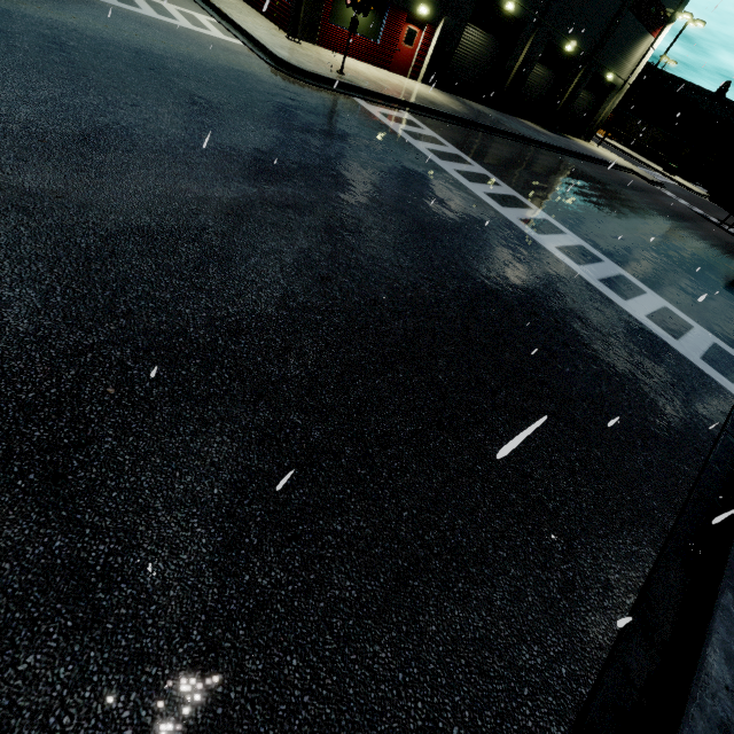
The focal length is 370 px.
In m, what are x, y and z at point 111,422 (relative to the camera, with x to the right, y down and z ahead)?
(-1.95, 0.43, 2.81)

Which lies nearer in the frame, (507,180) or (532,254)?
(532,254)

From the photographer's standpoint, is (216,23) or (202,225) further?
(216,23)

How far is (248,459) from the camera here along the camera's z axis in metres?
2.99

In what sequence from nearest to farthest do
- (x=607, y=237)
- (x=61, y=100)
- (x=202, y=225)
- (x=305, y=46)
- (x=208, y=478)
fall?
(x=208, y=478) → (x=202, y=225) → (x=61, y=100) → (x=607, y=237) → (x=305, y=46)

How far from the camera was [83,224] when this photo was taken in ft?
13.5

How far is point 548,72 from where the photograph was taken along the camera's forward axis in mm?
26906

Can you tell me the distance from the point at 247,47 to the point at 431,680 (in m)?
17.4

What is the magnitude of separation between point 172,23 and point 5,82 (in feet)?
28.3

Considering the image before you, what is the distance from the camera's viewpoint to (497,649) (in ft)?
8.84

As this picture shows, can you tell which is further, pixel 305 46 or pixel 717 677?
pixel 305 46

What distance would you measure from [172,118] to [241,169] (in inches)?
72.9

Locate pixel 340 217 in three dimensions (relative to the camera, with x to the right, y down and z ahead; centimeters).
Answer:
(-48, -266, 652)

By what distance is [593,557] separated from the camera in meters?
3.54

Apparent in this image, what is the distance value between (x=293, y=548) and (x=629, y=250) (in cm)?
1485

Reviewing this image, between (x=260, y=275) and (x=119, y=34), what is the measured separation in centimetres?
936

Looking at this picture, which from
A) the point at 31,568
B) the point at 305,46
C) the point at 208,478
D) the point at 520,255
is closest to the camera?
the point at 31,568

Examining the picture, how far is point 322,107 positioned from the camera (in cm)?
1105

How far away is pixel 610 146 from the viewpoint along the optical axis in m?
50.1

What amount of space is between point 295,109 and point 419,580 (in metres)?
11.4

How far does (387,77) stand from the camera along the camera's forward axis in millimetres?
17875

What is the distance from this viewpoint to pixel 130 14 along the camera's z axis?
10.4 meters

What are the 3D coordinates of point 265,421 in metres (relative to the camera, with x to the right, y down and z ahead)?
(-0.91, 0.49, 3.28)
